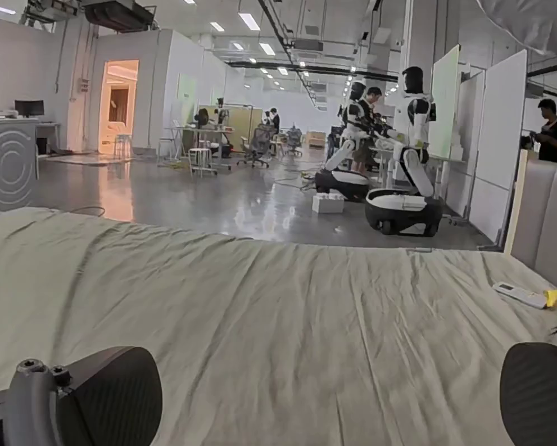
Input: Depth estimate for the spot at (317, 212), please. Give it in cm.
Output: About 334.3 cm
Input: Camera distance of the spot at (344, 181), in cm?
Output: About 377.2 cm
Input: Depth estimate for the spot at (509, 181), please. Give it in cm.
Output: About 208.8 cm
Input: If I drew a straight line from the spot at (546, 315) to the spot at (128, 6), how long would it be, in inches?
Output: About 302.7 in
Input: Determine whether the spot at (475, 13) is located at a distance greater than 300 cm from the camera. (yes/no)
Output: Yes
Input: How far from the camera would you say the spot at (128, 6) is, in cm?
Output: About 525.6 cm
